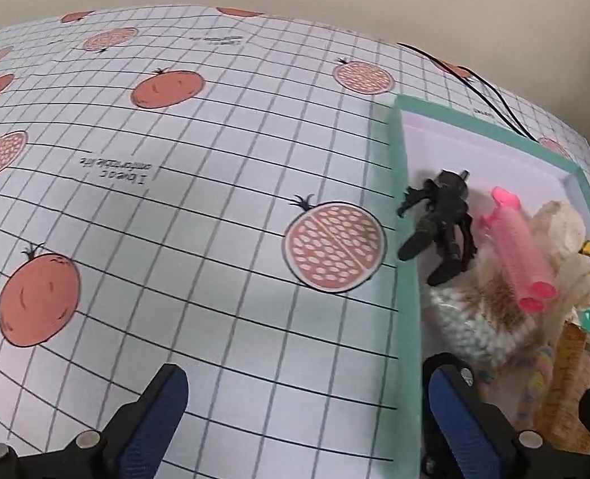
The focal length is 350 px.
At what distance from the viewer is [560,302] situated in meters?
0.160

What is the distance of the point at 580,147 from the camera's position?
1.194 ft

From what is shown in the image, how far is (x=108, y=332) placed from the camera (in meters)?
0.170

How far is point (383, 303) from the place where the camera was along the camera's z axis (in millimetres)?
200

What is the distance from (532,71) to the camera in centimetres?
38.8

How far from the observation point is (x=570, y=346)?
15.8 centimetres

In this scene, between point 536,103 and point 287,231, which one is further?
point 536,103

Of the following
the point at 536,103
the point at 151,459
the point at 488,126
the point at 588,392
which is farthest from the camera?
the point at 536,103

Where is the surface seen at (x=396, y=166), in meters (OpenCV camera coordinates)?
(0.074, -0.055, 0.245)

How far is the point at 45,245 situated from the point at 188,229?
0.348 feet

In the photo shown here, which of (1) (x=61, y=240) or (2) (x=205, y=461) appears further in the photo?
(1) (x=61, y=240)

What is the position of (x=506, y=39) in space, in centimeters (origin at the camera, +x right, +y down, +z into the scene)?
(29.7, -29.9, 36.8)

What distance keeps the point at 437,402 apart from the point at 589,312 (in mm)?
221

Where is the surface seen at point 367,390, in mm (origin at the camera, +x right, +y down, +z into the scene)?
(39, 81, 171)

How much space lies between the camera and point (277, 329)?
0.604 ft

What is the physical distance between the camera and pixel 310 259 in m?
0.210

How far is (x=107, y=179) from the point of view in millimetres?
226

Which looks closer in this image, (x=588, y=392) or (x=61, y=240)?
(x=588, y=392)

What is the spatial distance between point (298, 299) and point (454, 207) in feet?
0.374

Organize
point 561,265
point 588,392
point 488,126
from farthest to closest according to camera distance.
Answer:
point 488,126 > point 561,265 > point 588,392

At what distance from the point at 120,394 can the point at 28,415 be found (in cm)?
6.6

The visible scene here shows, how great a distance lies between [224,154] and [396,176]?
12.6 centimetres

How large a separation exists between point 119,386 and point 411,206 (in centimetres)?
19.4
